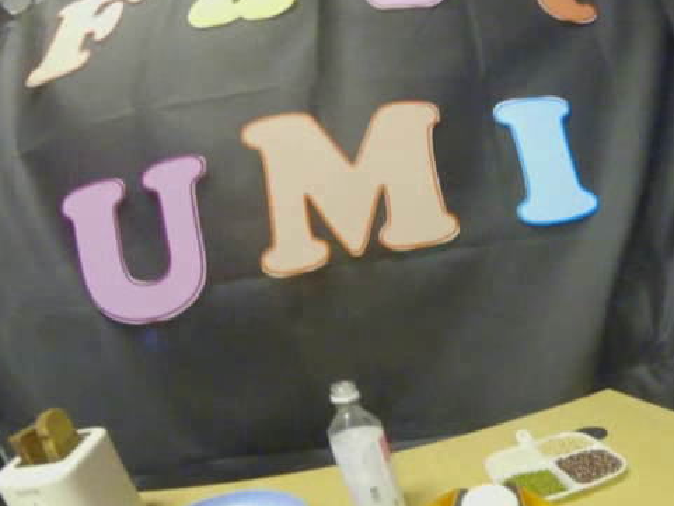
| the spot at (365, 16) depth from viewpoint | 94.5 cm |
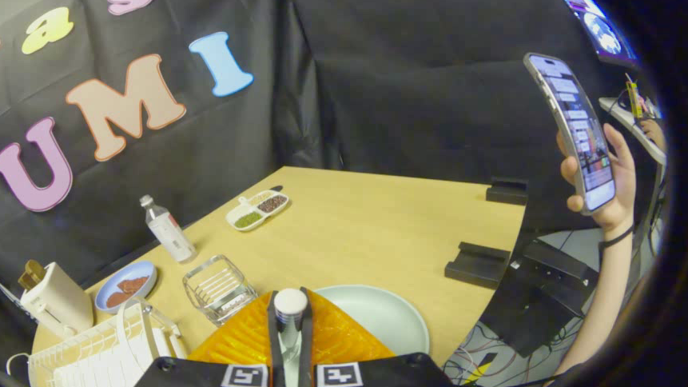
| the spot at (102, 168) depth from viewpoint | 60.5 cm |
